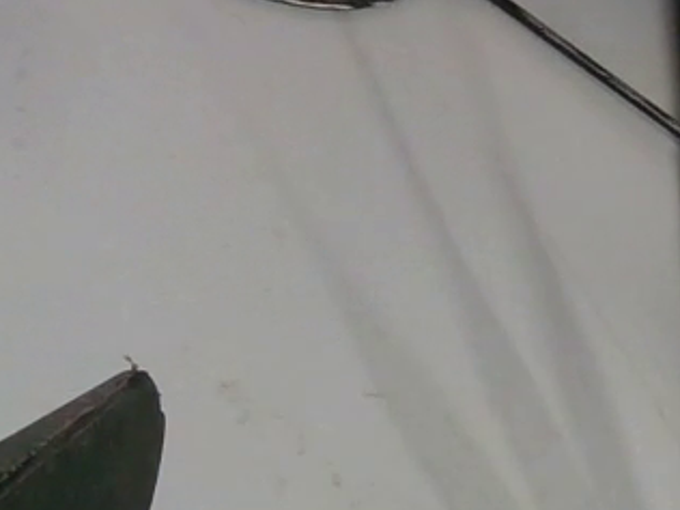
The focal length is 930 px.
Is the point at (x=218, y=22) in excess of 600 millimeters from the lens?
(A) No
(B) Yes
A

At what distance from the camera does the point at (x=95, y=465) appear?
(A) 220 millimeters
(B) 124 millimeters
B

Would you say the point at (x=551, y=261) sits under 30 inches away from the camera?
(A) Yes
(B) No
A

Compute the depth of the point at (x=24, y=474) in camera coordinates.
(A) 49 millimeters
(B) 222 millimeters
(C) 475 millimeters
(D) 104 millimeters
D

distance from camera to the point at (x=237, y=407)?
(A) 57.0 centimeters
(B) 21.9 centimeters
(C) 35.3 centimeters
C

